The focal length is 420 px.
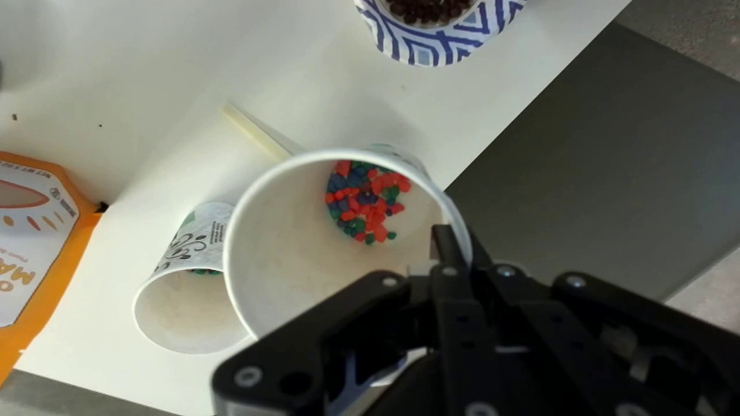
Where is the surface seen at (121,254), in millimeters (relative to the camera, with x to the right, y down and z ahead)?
(-233, 42, 393)

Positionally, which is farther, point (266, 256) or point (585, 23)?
point (585, 23)

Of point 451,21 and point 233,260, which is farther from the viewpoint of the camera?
point 451,21

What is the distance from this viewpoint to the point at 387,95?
1.212 ft

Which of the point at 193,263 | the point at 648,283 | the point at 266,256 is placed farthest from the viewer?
the point at 648,283

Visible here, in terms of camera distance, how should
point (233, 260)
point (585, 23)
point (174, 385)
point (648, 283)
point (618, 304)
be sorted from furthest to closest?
point (648, 283)
point (174, 385)
point (585, 23)
point (233, 260)
point (618, 304)

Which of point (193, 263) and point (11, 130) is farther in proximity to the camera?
point (11, 130)

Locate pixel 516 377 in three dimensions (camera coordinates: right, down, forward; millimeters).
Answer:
(29, 34, 87)

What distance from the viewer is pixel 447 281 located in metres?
0.12

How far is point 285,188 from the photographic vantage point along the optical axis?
0.19 meters

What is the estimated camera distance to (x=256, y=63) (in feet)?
1.10

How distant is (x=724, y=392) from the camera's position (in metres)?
0.09

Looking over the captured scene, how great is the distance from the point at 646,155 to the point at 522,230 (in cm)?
17.7

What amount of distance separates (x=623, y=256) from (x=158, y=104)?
0.55m

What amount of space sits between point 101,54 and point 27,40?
4.5 centimetres

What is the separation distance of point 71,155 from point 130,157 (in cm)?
4.2

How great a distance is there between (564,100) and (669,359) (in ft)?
1.58

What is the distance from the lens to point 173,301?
1.129ft

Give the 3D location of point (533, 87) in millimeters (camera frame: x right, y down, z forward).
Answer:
(149, -114, 395)

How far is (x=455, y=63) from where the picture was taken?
33.3 cm

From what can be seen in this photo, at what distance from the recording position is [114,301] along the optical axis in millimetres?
418

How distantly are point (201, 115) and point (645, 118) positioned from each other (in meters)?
0.51

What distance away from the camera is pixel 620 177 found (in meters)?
0.53
